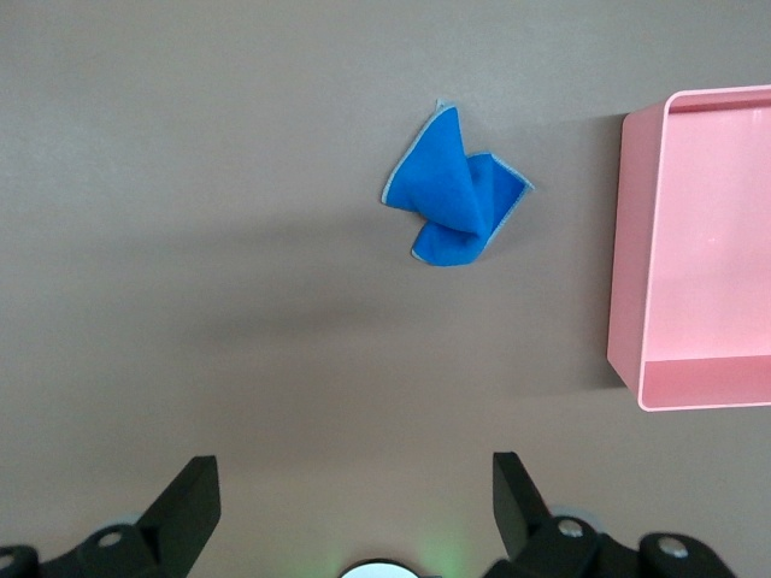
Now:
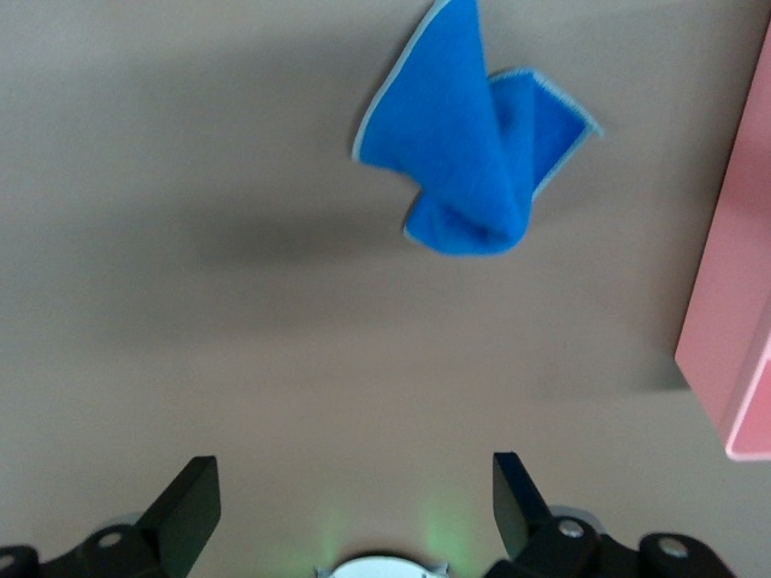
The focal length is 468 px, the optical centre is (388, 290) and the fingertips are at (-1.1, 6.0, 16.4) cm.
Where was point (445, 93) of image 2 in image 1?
[440, 157]
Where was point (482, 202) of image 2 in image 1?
[462, 216]
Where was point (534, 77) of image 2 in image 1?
[492, 156]
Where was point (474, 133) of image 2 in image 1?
[457, 177]
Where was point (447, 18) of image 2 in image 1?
[441, 120]
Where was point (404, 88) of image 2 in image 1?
[416, 156]
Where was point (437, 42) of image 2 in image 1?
[436, 132]
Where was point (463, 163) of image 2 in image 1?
[451, 193]
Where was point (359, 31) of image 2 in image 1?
[390, 127]
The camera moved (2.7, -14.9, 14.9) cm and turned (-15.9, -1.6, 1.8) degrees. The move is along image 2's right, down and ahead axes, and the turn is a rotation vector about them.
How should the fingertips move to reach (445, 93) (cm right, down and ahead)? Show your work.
Same point in image 1: (440, 157)
Lens distortion: small
Corrected for the turn = (440, 157) rotated by (15.9, 1.6, -1.8) degrees = (454, -3)
Parallax in y = -3 - 93 = -96 px
Pixels from centre = -3 - 290 = -293 px
Depth = (focal length · move down - pixels from centre · move ahead) / parallax = (468 · (-14.9) - (-293) · 14.9) / (-96) = (-6973.2 - (-4365.7)) / (-96) = -2607.5 / (-96) = 27.2 cm
Right of the camera = (x - centre x) · depth / focal length = (445 - 388) · 27.2 / 468 = 3.3 cm
Down from the camera = (y - centre y) · depth / focal length = (93 - 290) · 27.2 / 468 = -11.4 cm
Offset = (right, down, depth) - fingertips = (3.3, -11.4, 27.2) - (-1.1, 6.0, 16.4) = (4.4, -17.4, 10.8) cm
If I closed now, would that point be between the fingertips? no
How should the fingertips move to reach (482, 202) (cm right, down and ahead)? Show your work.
Same point in image 1: (462, 216)
Lens distortion: small
Corrected for the turn = (462, 216) rotated by (15.9, 1.6, -1.8) degrees = (478, 69)
Parallax in y = 69 - 202 = -133 px
Pixels from centre = 69 - 290 = -221 px
Depth = (focal length · move down - pixels from centre · move ahead) / parallax = (468 · (-14.9) - (-221) · 14.9) / (-133) = (-6973.2 - (-3292.9)) / (-133) = -3680.3 / (-133) = 27.7 cm
Right of the camera = (x - centre x) · depth / focal length = (482 - 388) · 27.7 / 468 = 5.6 cm
Down from the camera = (y - centre y) · depth / focal length = (202 - 290) · 27.7 / 468 = -5.2 cm
Offset = (right, down, depth) - fingertips = (5.6, -5.2, 27.7) - (-1.1, 6.0, 16.4) = (6.7, -11.2, 11.3) cm
If I closed now, would that point be between the fingertips? no
